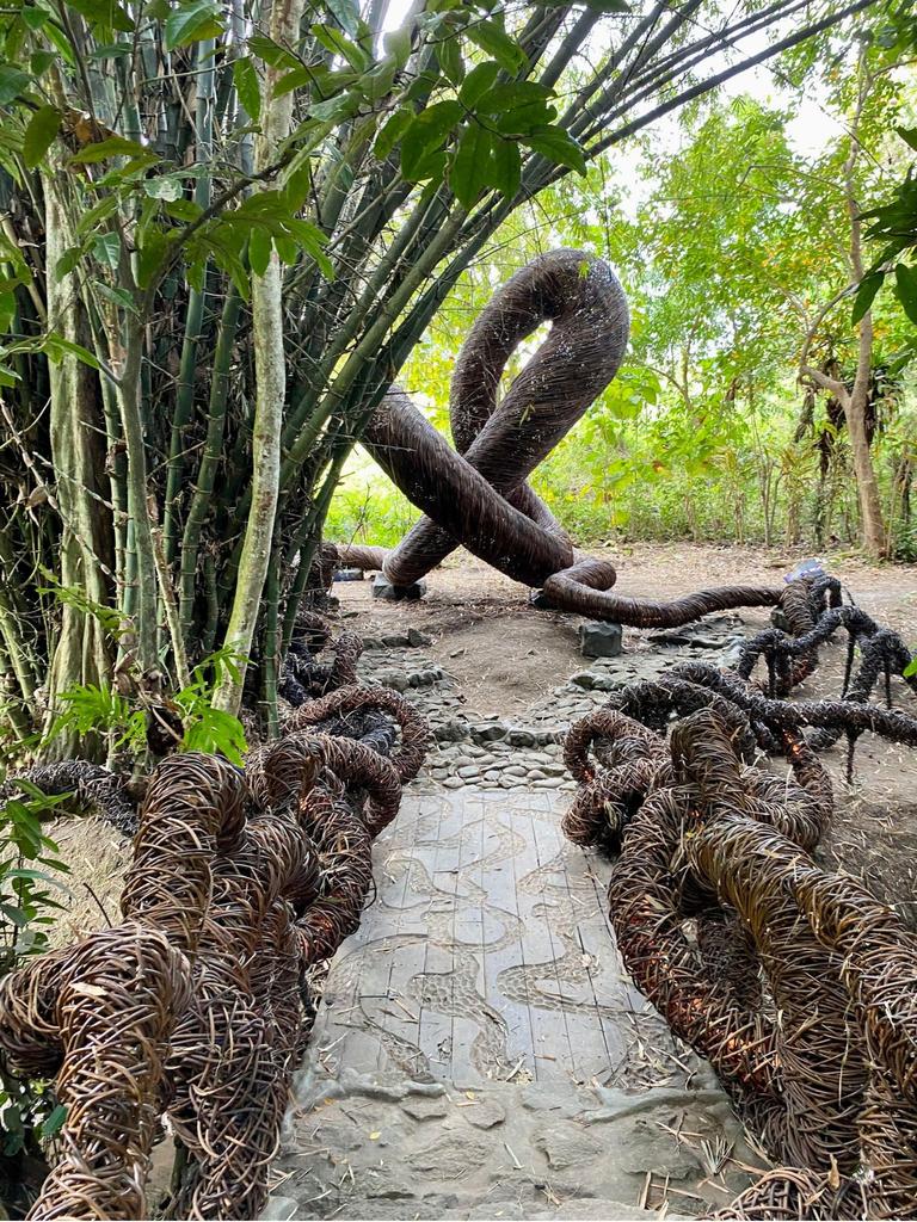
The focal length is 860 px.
1. Check whether the carved concrete slab measures more than 2.3 meters from side to side.
no
2. Compute the depth of the carved concrete slab in camera coordinates. Round it.
about 3.2 meters
